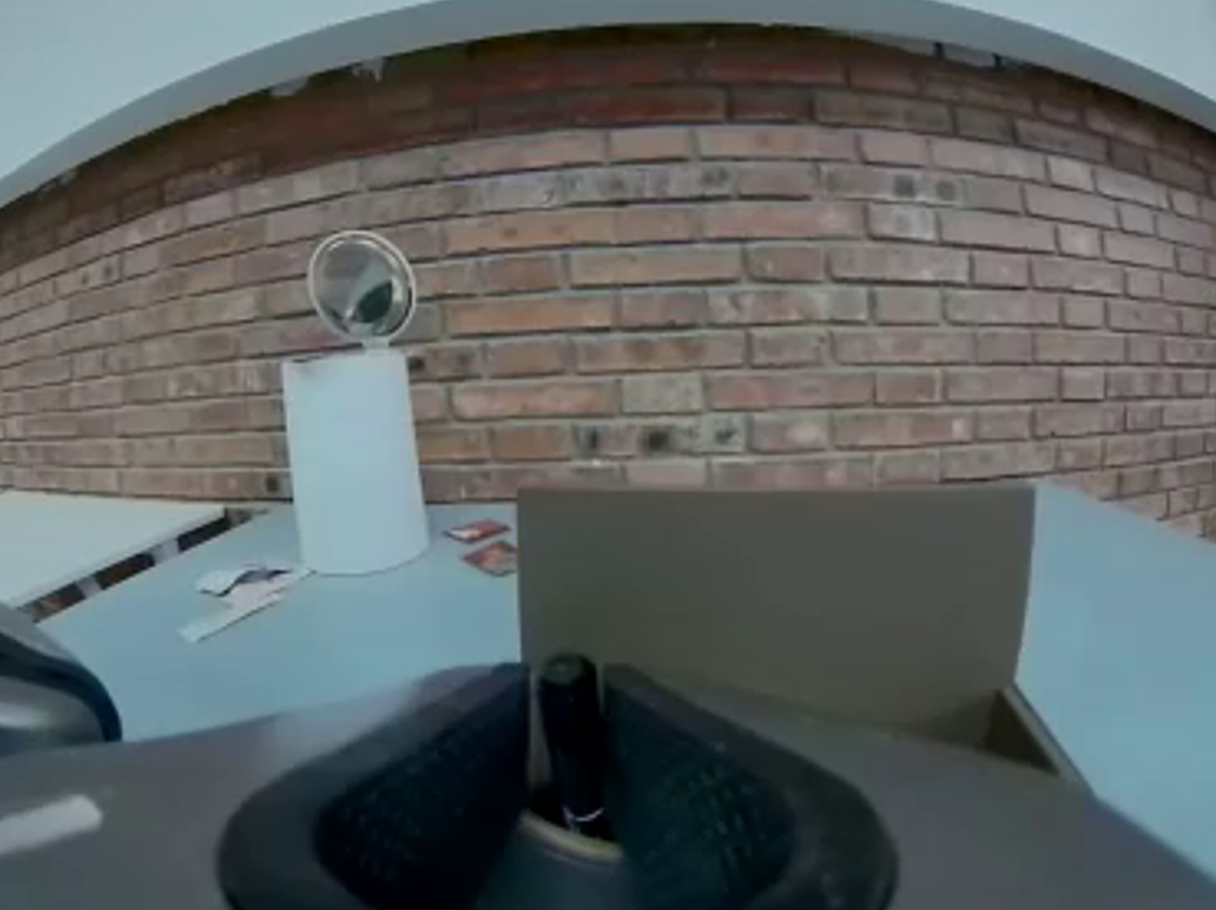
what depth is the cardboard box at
around 12.2 cm
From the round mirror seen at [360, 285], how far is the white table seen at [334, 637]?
around 37.5 cm
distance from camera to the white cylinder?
around 45.5 cm
